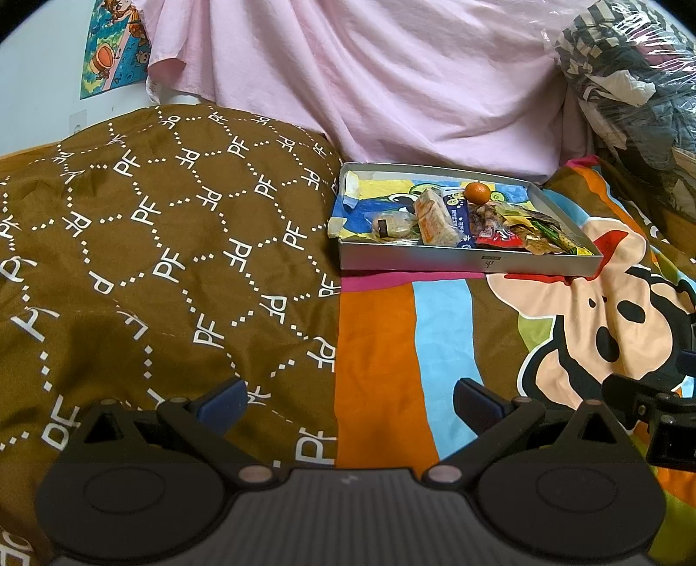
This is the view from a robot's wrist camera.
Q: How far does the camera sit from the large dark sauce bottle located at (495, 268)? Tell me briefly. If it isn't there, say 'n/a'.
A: n/a
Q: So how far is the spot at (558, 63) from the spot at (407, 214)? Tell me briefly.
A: Close to 48.1 cm.
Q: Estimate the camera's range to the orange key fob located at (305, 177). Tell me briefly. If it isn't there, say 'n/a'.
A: n/a
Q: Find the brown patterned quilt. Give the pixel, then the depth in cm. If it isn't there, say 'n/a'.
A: (152, 243), 24.6 cm
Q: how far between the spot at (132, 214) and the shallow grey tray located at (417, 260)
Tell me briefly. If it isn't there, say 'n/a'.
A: It's about 29.2 cm.
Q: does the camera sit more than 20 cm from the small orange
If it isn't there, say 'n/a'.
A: yes
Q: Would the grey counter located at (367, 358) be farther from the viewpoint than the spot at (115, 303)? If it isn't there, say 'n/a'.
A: n/a
